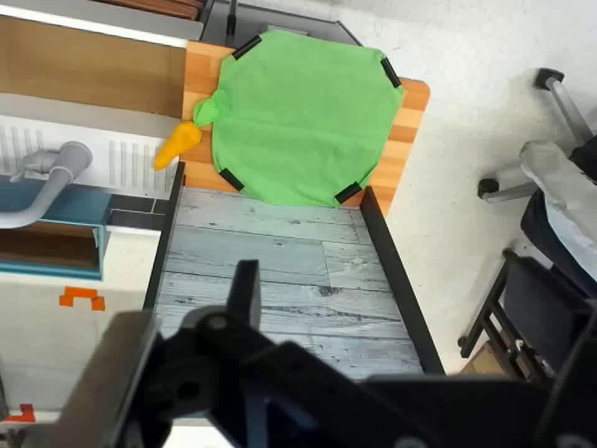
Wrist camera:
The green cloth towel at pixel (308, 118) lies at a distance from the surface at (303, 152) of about 0.06 metres.
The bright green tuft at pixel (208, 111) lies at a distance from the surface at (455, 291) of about 1.33 metres.
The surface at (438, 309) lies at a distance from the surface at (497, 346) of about 0.25 metres.
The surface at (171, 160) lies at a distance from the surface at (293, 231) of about 0.25 metres.
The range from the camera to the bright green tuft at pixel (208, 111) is 0.74 metres.
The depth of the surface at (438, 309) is 1.80 metres.
